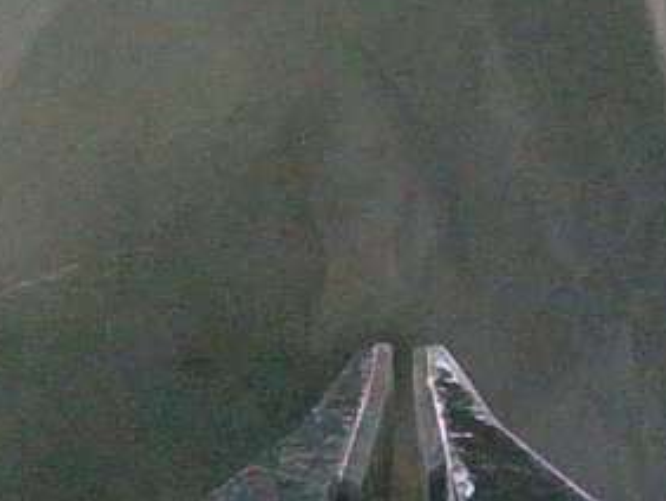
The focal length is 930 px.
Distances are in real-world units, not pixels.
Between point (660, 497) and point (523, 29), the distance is 11.0 cm.
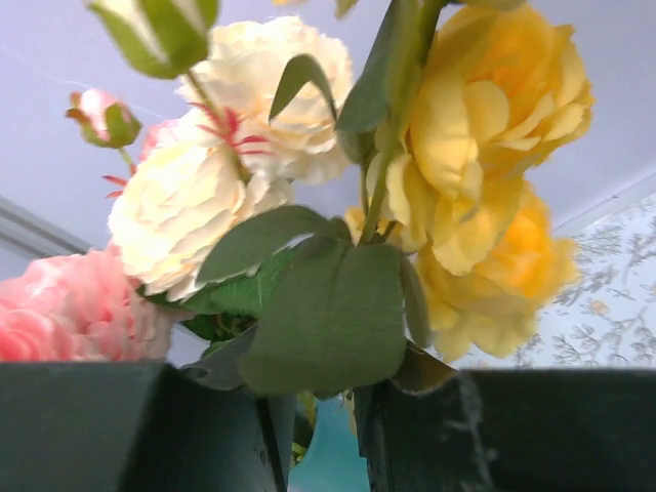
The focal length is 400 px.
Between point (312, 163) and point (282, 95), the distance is 3.3 cm.
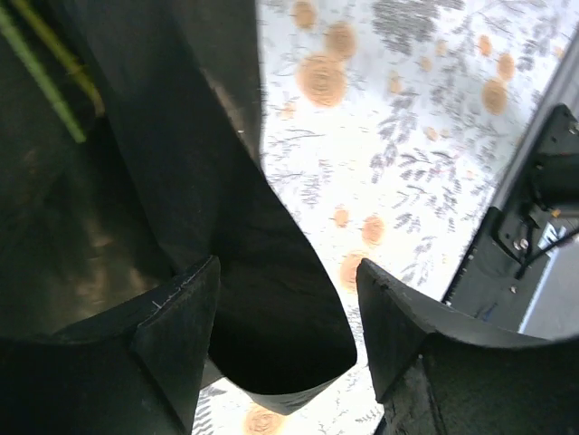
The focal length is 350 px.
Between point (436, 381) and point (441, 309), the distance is 2.6 cm.
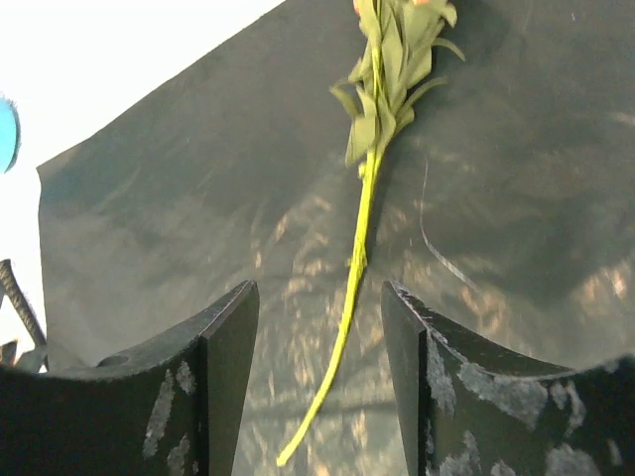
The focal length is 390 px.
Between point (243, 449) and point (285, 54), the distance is 28.3 cm.
